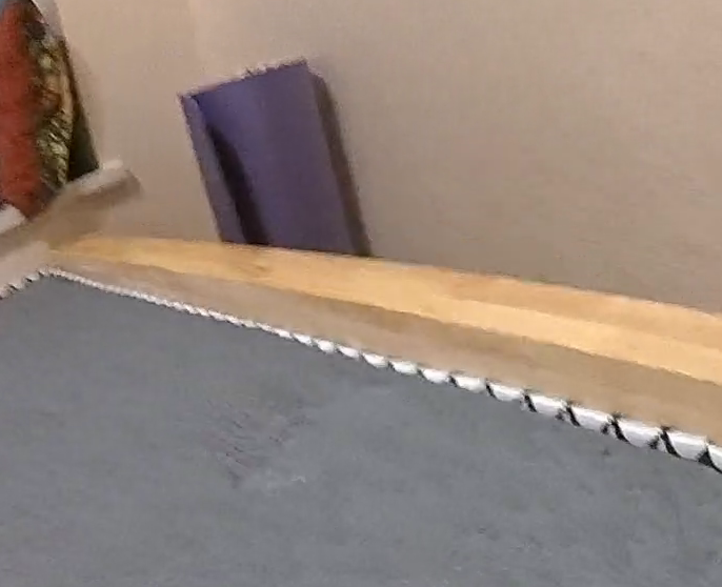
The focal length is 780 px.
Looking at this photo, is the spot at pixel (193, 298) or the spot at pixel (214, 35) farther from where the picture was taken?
The spot at pixel (214, 35)
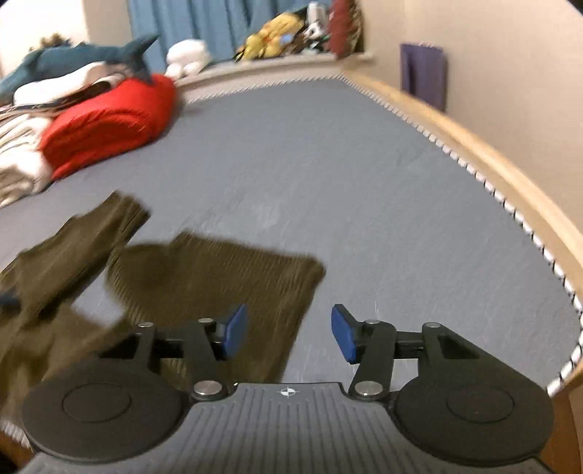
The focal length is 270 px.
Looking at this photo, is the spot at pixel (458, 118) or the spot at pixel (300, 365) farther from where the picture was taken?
The spot at pixel (458, 118)
